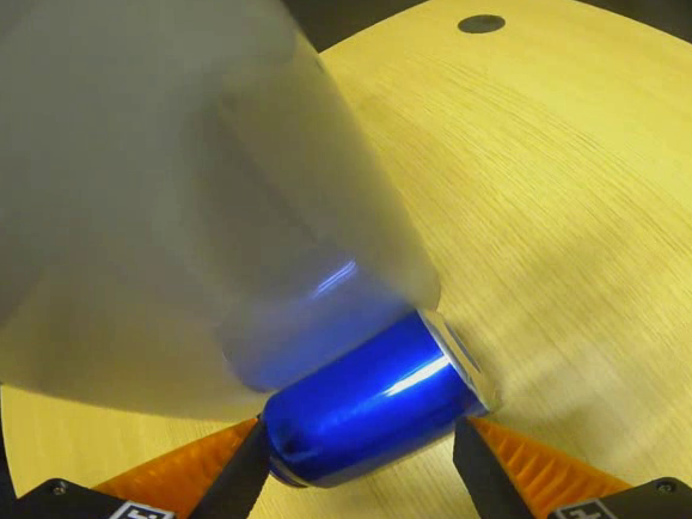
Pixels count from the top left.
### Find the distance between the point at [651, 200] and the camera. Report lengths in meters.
around 0.201 meters

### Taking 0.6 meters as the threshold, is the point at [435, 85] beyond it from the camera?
no

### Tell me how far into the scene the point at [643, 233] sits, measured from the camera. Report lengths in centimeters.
around 19.2 centimeters

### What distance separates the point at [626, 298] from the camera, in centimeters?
around 17.5 centimeters

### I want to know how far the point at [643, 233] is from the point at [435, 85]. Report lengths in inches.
around 8.8 inches

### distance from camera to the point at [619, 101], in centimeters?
around 24.4 centimeters

